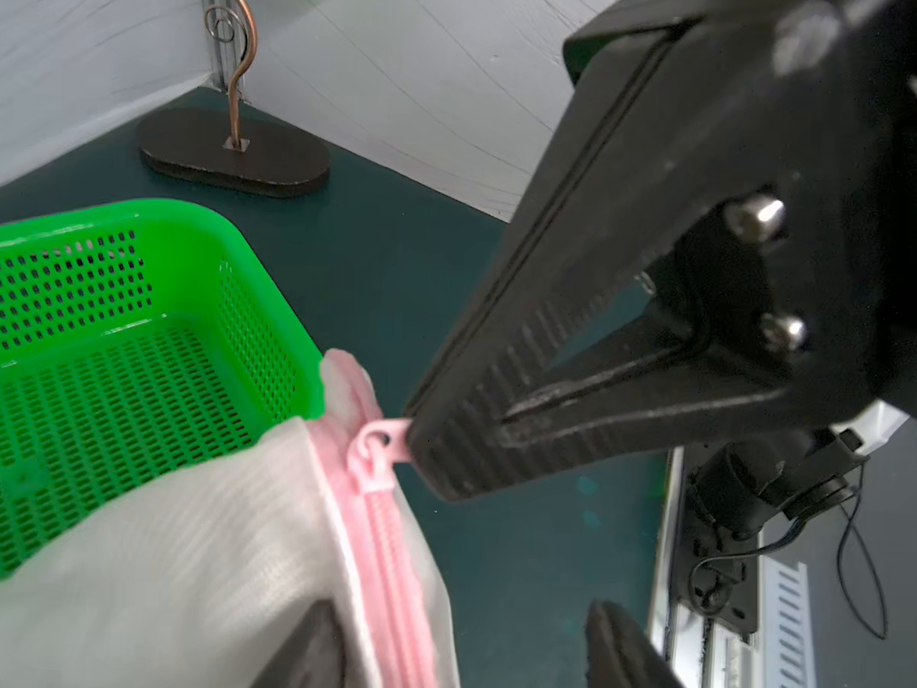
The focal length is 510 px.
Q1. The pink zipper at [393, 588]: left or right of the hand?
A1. left

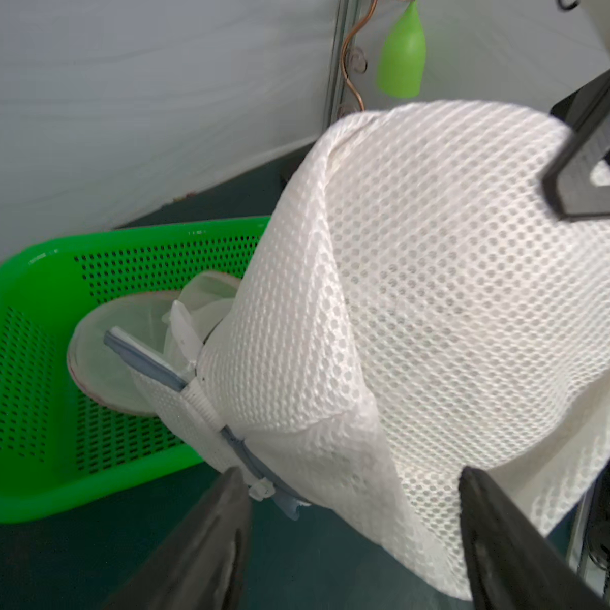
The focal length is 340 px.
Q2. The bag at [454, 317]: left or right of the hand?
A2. right

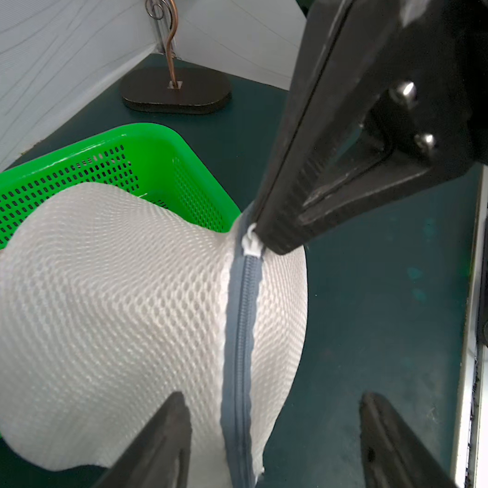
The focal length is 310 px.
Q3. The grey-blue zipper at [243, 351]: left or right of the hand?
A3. left

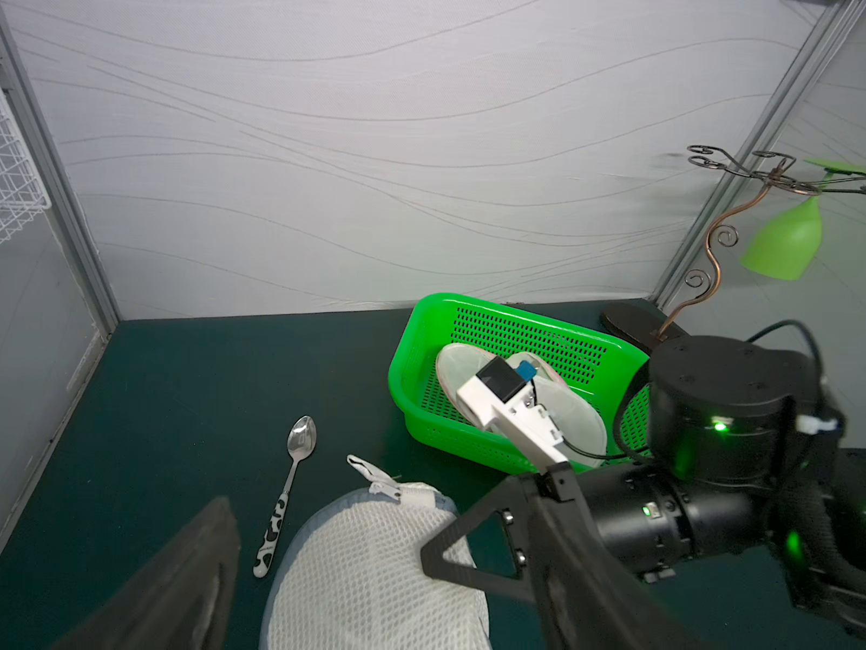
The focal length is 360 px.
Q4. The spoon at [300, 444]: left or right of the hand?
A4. left

